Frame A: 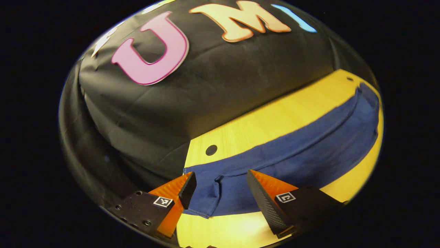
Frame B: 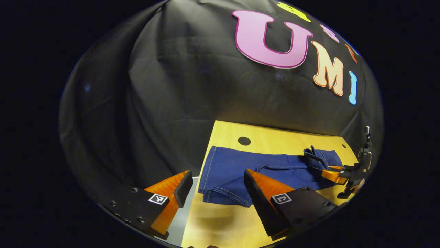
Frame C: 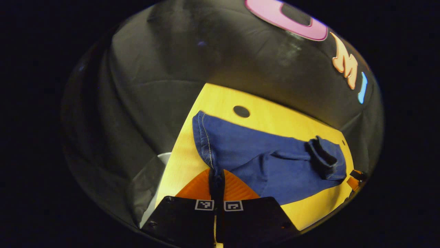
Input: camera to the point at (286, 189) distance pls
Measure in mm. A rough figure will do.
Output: approximately 147 millimetres
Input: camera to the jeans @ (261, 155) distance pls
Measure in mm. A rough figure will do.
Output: approximately 197 millimetres
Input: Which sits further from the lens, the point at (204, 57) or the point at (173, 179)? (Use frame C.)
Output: the point at (204, 57)
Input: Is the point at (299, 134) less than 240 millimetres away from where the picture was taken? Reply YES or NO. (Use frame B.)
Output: NO
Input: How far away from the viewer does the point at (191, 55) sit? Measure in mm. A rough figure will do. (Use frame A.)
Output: approximately 248 millimetres
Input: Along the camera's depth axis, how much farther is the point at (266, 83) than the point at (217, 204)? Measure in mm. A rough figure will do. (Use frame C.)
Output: approximately 254 millimetres
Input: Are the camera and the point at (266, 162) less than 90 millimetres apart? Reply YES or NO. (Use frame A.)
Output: NO
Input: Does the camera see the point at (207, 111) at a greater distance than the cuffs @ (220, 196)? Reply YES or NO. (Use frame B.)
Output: YES
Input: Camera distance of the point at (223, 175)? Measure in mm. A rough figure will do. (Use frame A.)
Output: approximately 243 millimetres
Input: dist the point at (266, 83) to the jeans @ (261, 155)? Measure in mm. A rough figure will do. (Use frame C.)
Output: approximately 264 millimetres
